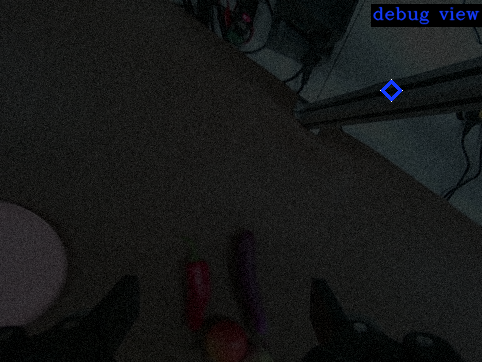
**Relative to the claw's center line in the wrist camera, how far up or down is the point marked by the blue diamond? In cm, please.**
Up: 15.8 cm.

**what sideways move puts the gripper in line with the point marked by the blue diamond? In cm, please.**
Right: 18.9 cm.

